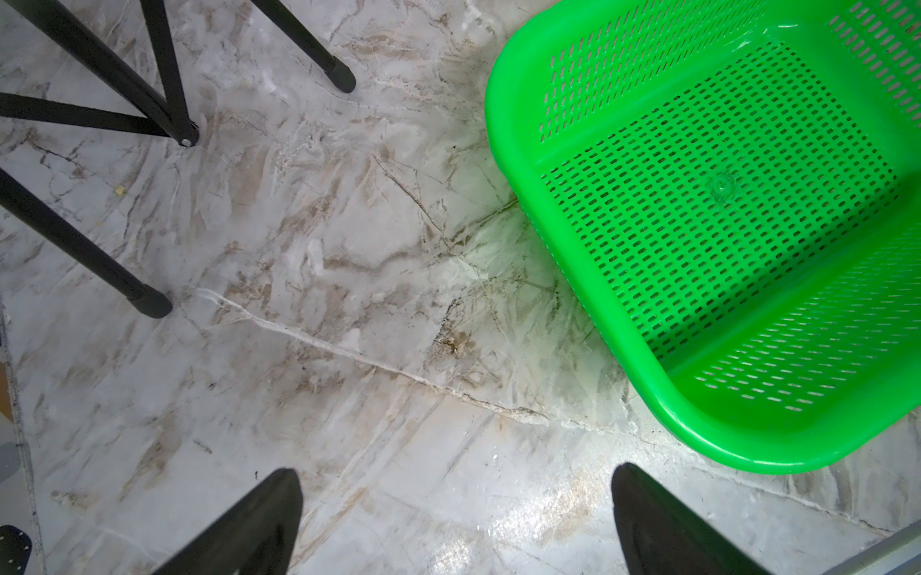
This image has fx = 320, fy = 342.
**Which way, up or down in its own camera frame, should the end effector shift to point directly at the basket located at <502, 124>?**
Up

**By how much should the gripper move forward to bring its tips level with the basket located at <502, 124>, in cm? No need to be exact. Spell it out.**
Thirteen centimetres

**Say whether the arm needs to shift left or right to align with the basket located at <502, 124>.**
Right

